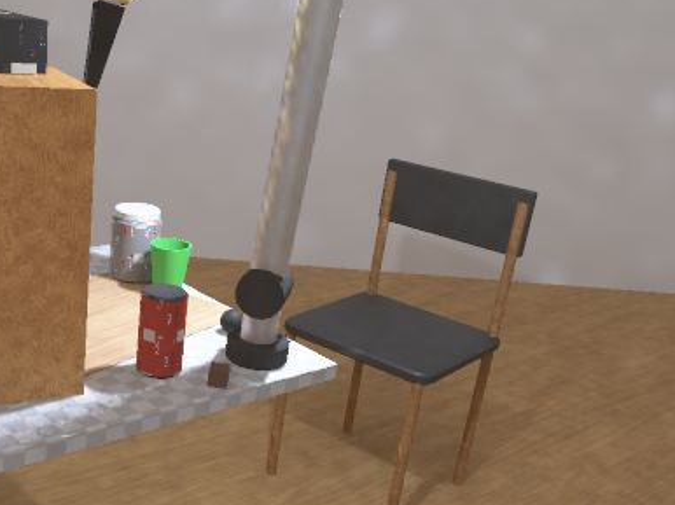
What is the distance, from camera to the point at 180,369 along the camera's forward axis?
4.056 ft

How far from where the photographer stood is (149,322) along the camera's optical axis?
1189 millimetres

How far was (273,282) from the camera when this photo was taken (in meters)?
1.259

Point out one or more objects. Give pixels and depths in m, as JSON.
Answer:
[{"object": "can", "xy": [161, 331], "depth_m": 1.190}]

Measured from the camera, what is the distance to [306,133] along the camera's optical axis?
1218mm

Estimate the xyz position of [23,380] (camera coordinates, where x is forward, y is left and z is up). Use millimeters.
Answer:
(1079, 399, -161)

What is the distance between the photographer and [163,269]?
150.2 cm

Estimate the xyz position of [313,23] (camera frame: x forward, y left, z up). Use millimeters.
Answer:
(1175, 35, 289)

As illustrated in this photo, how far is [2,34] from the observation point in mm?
1049

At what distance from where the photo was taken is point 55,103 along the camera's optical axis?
100.1cm

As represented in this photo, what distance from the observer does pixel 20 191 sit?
100.8 cm
